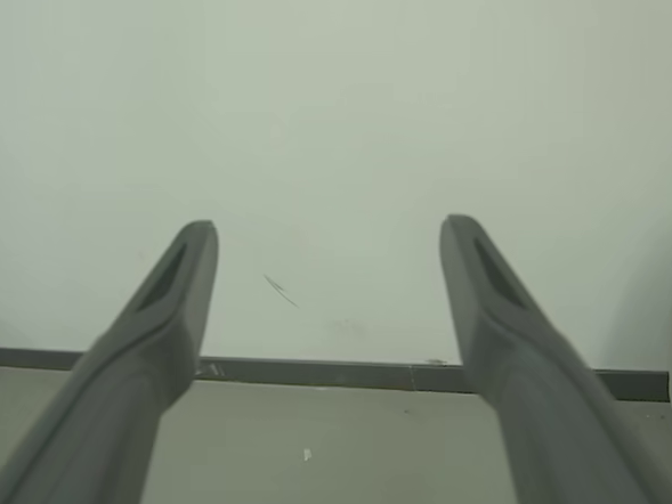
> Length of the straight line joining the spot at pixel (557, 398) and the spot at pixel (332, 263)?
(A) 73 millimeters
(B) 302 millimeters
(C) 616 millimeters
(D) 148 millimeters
(C)
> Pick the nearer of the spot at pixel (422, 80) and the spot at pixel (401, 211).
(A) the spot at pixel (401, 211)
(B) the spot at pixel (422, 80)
(B)
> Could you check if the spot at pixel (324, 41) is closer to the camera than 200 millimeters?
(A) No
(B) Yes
(A)
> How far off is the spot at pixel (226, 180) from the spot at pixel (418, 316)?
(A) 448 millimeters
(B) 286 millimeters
(B)
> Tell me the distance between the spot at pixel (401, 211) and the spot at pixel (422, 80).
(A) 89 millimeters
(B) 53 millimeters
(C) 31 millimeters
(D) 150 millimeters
(D)
